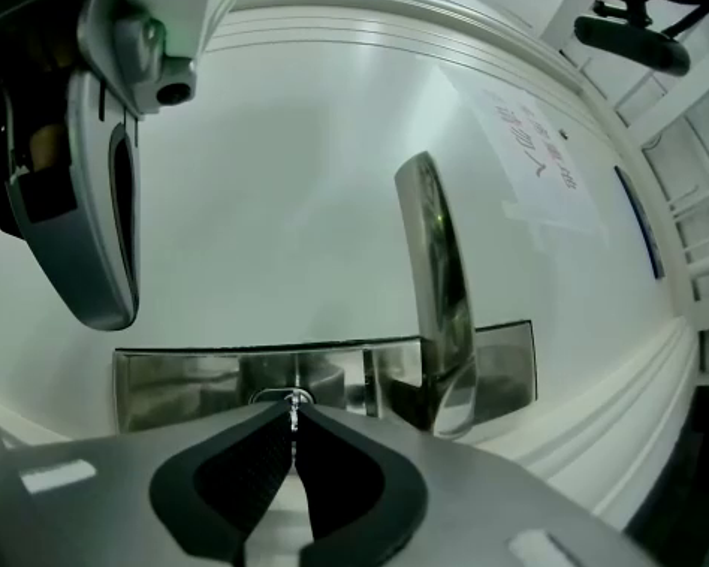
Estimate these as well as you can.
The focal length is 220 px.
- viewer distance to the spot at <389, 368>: 0.138 m
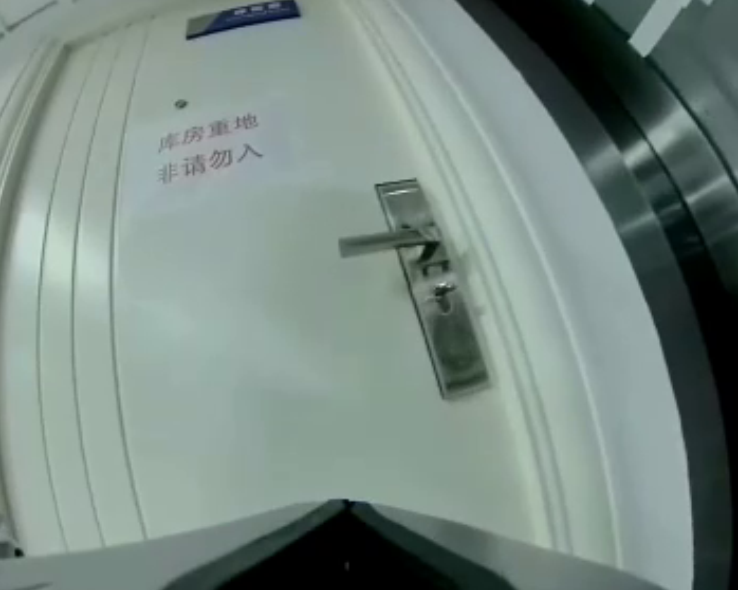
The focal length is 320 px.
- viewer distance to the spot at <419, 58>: 0.573 m
